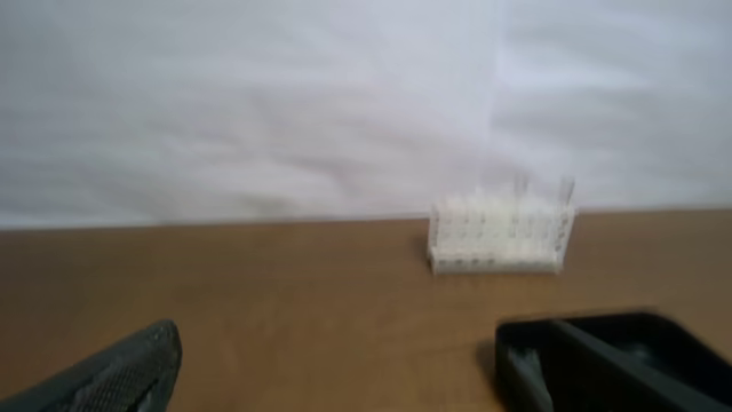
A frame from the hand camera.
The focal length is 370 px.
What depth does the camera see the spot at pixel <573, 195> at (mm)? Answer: Depth: 683 mm.
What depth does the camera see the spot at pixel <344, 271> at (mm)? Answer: Depth: 507 mm.
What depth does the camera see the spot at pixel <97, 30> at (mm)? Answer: Depth: 508 mm.
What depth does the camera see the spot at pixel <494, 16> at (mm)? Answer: Depth: 546 mm.
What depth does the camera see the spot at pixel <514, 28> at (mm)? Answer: Depth: 555 mm.
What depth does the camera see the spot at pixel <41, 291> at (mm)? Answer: Depth: 457 mm.
